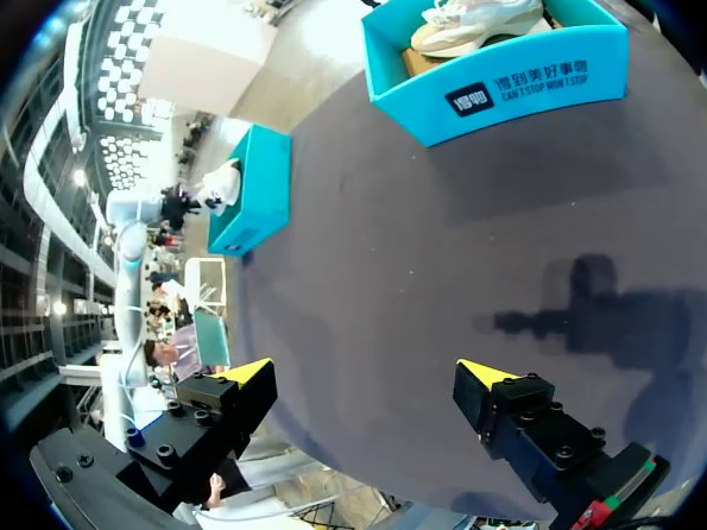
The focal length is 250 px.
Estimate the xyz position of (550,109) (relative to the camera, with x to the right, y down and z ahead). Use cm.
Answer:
(27.5, -22.6, 21.9)

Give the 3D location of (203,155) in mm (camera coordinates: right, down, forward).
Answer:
(-4224, -3097, 5619)

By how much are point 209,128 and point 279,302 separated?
7.362 meters

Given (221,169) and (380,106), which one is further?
(221,169)

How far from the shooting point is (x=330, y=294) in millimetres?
507

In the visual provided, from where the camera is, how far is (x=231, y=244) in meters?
0.735

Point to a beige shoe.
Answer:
[475,17]

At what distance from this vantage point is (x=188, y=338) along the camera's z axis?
1626 mm

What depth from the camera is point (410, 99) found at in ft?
0.846

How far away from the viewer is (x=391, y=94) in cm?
25.2

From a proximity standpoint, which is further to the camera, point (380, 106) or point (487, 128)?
point (487, 128)

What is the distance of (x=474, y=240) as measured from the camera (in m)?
0.311

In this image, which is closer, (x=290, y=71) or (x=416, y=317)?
(x=416, y=317)

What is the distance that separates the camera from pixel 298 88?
8.202 feet

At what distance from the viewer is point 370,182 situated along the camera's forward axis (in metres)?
0.452

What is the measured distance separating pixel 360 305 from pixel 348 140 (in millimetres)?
354

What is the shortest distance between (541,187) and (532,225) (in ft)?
0.176

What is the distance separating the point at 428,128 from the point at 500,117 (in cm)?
11.3
